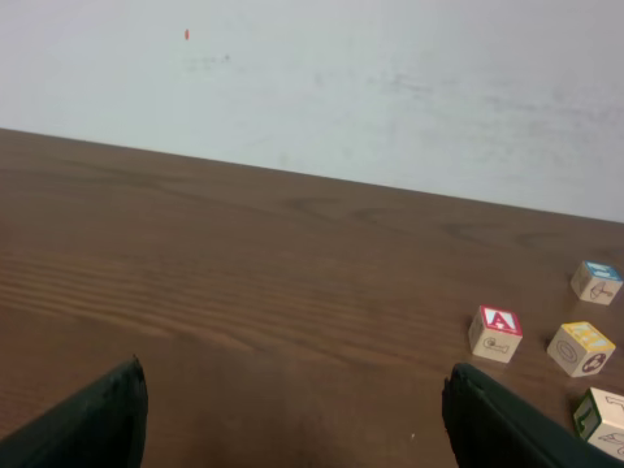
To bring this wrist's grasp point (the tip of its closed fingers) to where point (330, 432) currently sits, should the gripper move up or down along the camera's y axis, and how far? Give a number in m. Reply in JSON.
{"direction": "down", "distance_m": 0.092}

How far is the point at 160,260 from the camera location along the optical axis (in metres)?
0.394

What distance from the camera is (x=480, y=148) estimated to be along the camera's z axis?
1.888 ft

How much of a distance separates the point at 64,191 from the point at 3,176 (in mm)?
85

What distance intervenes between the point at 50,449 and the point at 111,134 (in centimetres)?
62.7

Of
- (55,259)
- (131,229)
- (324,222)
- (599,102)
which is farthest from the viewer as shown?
(599,102)

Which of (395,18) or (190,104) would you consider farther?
(190,104)

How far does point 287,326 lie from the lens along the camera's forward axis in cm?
34.4

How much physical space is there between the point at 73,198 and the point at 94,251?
11.5 centimetres

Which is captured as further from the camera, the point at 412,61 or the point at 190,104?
the point at 190,104

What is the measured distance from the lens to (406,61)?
52.8 cm

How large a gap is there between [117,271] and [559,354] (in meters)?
0.382

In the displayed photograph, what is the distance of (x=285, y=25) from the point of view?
0.516 meters

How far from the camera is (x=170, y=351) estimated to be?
0.304m

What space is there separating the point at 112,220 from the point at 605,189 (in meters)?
0.636

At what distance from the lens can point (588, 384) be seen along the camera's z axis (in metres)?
0.337

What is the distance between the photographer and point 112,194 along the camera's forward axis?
48.8cm

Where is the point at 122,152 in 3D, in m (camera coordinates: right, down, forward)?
(-0.272, -0.116, 0.594)

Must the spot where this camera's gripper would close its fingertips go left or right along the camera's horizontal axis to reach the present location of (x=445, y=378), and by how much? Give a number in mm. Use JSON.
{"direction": "right", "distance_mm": 104}

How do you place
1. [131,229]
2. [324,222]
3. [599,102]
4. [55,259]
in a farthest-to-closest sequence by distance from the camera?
[599,102], [324,222], [131,229], [55,259]

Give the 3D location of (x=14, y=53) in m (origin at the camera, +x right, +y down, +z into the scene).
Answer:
(-0.407, -0.247, 0.558)

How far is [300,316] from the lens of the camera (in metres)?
0.356

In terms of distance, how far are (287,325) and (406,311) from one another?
110 mm

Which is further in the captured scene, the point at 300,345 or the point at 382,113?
the point at 382,113

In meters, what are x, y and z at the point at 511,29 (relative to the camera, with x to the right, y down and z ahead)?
(0.235, -0.241, 0.503)

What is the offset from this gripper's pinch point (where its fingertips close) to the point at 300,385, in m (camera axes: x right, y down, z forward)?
(-0.004, 0.072, 0.201)

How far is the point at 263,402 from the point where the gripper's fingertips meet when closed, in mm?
202
